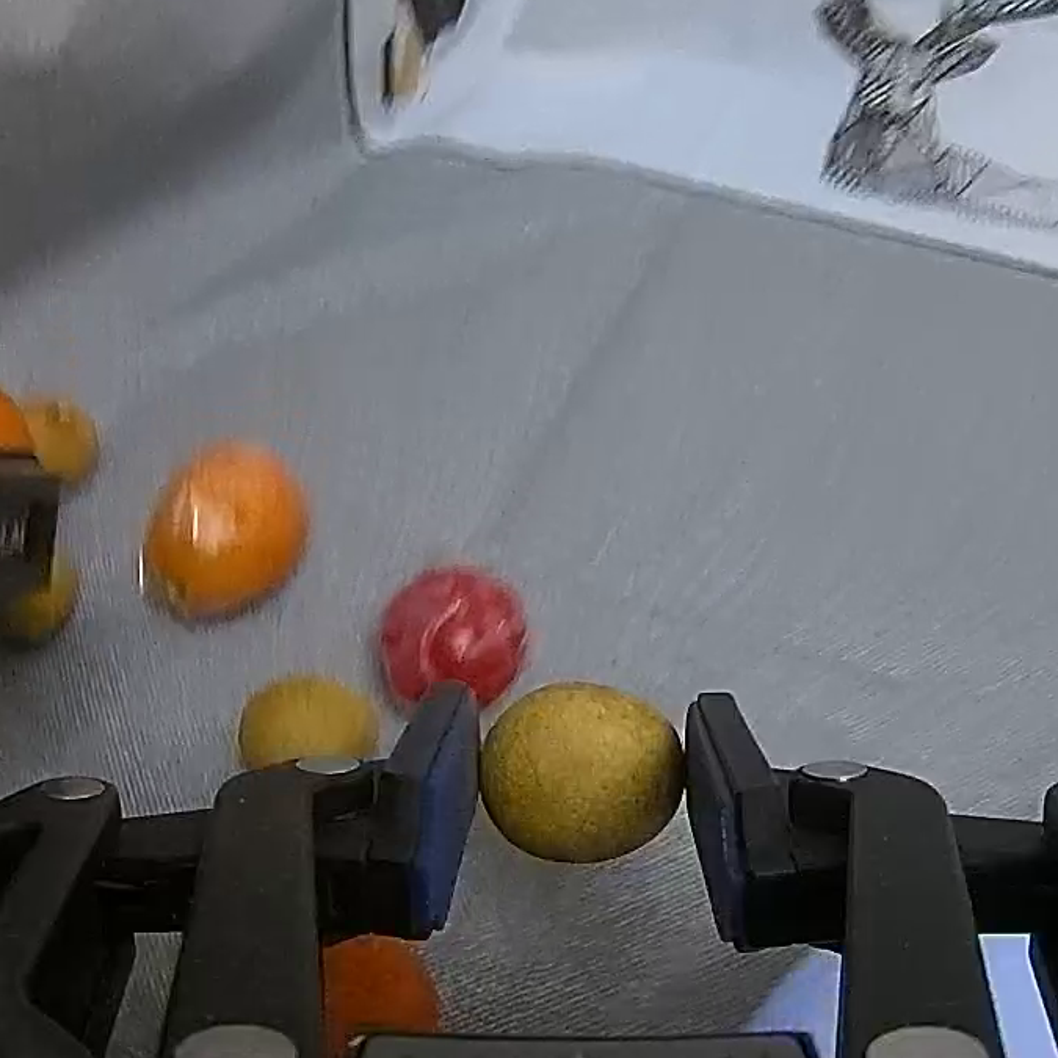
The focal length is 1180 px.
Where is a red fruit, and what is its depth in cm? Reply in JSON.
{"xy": [452, 634], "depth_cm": 23.8}
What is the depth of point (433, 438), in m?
0.32
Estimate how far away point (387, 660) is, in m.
0.24
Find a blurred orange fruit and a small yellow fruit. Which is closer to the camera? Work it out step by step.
Blurred orange fruit: at (224, 529), depth ≈ 25.5 cm
Small yellow fruit: at (307, 720), depth ≈ 22.2 cm
Compare the depths: 22.2 < 25.5
Answer: small yellow fruit
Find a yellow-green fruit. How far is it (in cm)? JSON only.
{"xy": [582, 771], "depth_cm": 13.1}
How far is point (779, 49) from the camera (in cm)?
50.9
